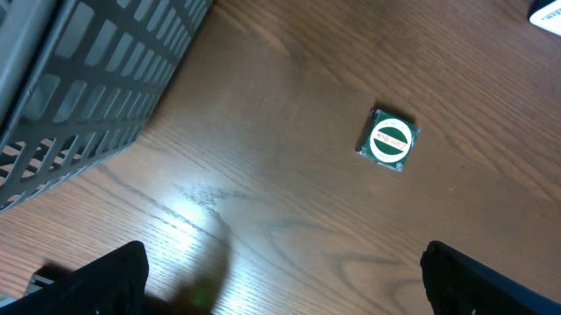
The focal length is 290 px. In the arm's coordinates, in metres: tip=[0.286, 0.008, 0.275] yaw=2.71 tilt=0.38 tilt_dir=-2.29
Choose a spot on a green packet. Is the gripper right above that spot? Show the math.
Green packet: at (387, 141)
Going straight down, the gripper lands at: (257, 163)
Gap right in the image ≈ 0.164 m
Gap up in the image ≈ 0.033 m
Image right, in the arm's axes = (cos(yaw), sin(yaw)) = (cos(2.71), sin(2.71)) = (-0.908, 0.418)
Image up, in the arm's axes = (-sin(yaw), cos(yaw)) = (-0.418, -0.908)
Move = gap right × image right + gap up × image up = 0.164 × (-0.908, 0.418) + 0.033 × (-0.418, -0.908) = (-0.163, 0.039) m
New position = tip + move = (0.286, 0.008) + (-0.163, 0.039) = (0.123, 0.047) m
Distance to move = √((-0.163)² + 0.039²) = 0.168 m
Lined up (within 0.02 m)? 0.168 ≥ 0.02, so no
